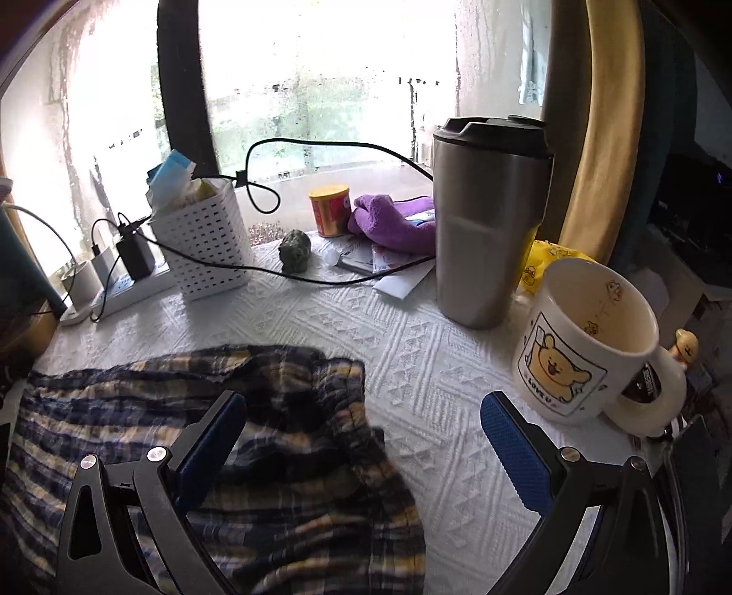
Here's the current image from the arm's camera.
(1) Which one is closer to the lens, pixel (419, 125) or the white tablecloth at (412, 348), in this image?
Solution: the white tablecloth at (412, 348)
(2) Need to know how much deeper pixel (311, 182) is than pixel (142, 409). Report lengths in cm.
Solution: 27.2 cm
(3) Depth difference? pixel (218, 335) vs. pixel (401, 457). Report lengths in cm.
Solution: 9.7 cm
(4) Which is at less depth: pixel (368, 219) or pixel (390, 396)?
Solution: pixel (390, 396)
